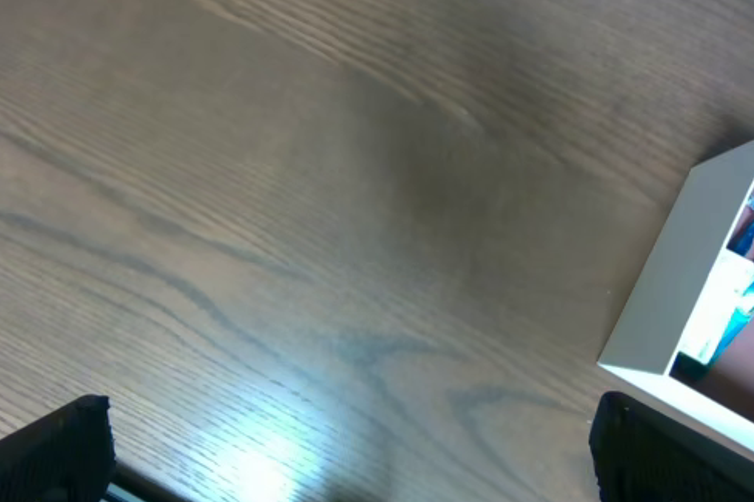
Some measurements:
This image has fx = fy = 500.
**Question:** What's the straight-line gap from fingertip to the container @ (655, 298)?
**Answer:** 14.1 in.

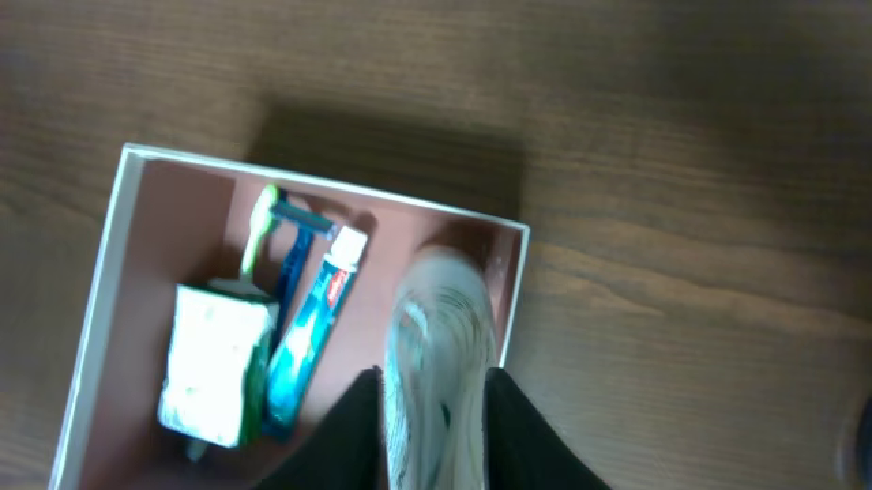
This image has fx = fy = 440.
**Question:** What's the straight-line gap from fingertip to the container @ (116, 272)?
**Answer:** 7.4 in.

